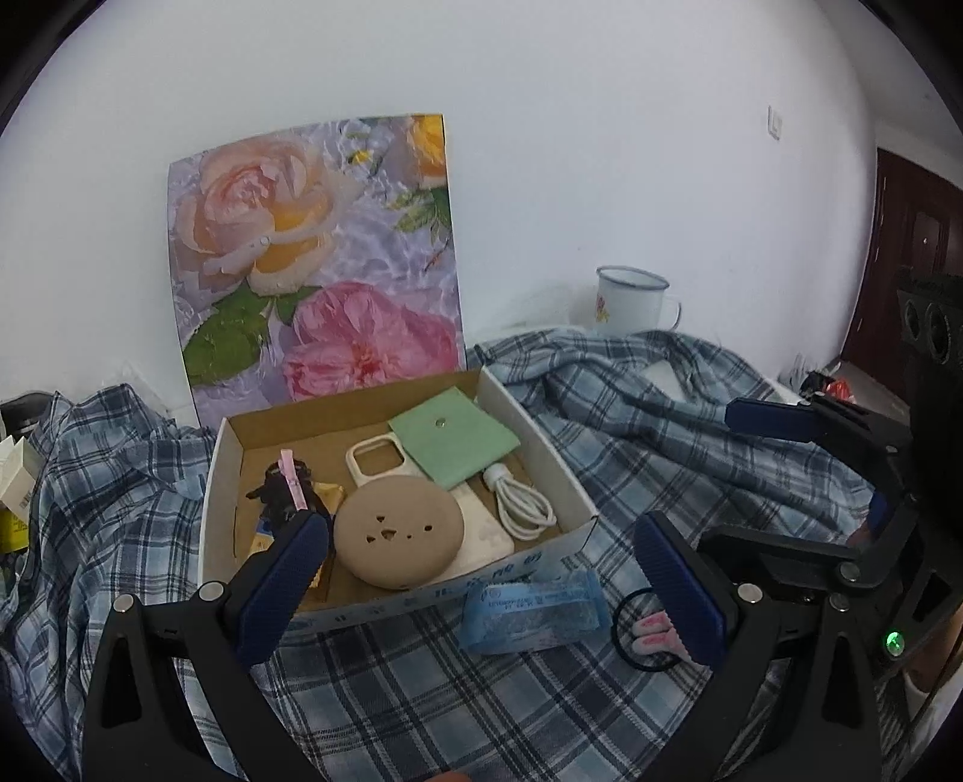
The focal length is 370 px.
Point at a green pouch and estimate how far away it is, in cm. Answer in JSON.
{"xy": [449, 435], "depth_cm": 28.4}
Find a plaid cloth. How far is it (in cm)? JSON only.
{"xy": [386, 699], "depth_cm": 14.6}
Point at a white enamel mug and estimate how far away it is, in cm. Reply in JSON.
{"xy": [630, 297], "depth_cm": 44.3}
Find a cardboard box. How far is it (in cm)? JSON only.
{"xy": [319, 430], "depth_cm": 30.4}
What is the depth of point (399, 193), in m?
0.317
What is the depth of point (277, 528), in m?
0.195
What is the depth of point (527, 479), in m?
0.279
